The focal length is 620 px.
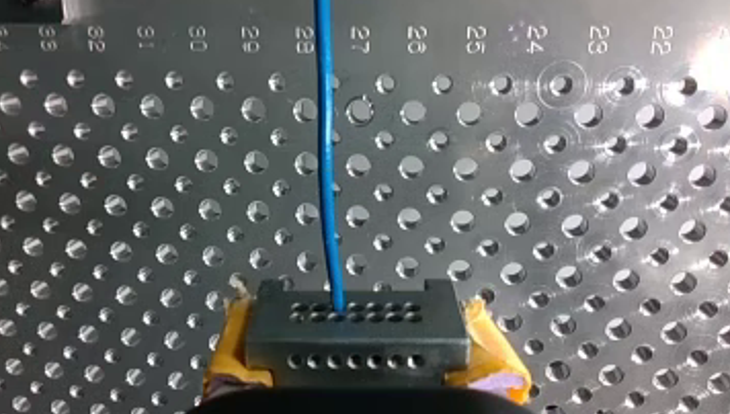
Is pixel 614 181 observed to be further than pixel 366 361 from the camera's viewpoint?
Yes

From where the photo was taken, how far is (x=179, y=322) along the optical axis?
26.1cm

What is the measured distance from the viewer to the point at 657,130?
217mm

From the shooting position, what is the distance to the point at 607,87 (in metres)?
0.215

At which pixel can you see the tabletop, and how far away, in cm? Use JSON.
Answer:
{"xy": [573, 226], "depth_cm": 23.0}

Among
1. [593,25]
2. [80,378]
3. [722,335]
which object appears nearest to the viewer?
[593,25]

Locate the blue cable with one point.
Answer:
(325,126)

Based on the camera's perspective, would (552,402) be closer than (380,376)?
No

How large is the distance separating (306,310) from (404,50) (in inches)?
4.99

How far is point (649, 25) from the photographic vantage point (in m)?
0.209

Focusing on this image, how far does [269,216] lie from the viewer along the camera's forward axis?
24.3 centimetres

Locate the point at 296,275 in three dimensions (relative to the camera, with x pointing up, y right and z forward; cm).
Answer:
(-2.8, -2.8, 24.9)

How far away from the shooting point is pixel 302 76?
0.745 ft

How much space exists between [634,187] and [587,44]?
5.3 cm

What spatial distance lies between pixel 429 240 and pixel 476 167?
0.113ft

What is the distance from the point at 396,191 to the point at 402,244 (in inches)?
0.84

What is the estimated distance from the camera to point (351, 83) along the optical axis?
225 mm

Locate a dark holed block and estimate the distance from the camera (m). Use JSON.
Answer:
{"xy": [359, 326], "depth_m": 0.116}

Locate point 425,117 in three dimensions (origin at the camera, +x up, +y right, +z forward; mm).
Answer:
(32, 22, 225)

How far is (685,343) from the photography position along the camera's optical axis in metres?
0.236
